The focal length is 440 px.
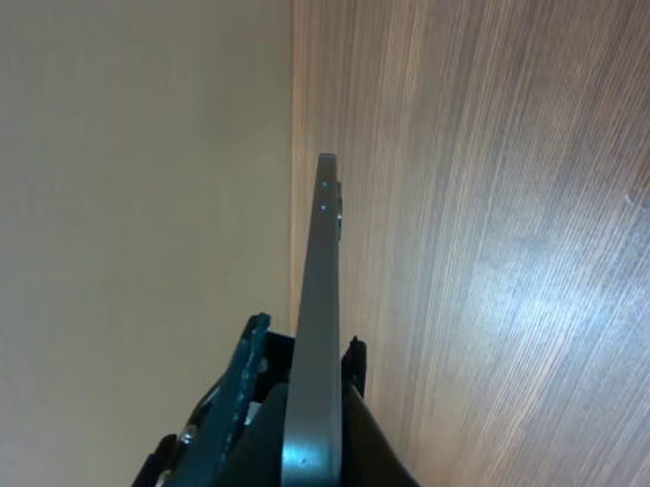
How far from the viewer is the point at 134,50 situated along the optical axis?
402 mm

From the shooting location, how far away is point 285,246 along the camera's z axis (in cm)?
67.1

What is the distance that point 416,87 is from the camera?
420mm

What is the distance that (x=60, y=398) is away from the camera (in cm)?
50.2

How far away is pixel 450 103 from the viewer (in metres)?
0.40

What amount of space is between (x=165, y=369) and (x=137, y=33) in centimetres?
42.5

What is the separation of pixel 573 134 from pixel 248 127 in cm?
34.8

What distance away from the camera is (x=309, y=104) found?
53.6 cm

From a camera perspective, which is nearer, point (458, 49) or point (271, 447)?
point (271, 447)

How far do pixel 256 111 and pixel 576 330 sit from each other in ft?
1.34

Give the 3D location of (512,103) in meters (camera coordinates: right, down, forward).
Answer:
(0.153, -0.114, 0.359)

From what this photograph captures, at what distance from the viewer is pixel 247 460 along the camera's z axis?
61 millimetres

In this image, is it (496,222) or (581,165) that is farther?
(496,222)

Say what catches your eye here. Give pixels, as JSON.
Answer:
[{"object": "phone", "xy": [320, 271]}]

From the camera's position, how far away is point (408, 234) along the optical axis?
1.616 ft

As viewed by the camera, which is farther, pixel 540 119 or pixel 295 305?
pixel 295 305

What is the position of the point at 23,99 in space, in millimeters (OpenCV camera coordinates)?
(-251, -120, 357)

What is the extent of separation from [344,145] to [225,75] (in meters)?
0.15
